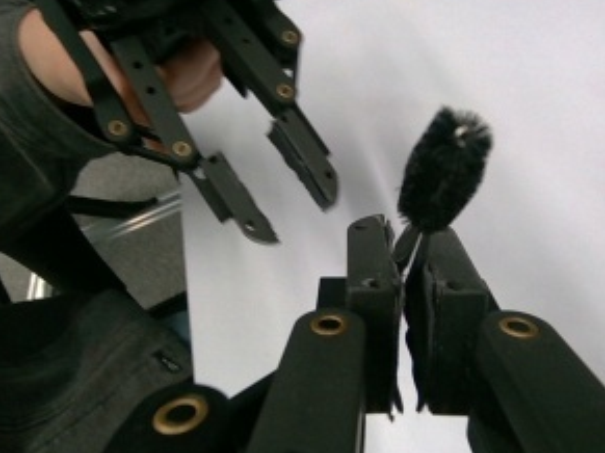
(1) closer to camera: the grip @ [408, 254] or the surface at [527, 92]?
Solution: The grip @ [408, 254].
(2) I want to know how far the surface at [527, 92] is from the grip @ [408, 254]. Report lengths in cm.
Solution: Approximately 24 centimeters.
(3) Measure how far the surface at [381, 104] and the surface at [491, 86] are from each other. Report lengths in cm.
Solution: Approximately 8 centimeters.
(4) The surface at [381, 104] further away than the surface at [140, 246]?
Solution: No.
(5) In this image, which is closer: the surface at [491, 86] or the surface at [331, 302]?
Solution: The surface at [331, 302].
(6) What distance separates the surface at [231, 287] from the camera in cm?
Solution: Approximately 29 centimeters.
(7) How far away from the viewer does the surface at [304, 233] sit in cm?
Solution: Approximately 29 centimeters.
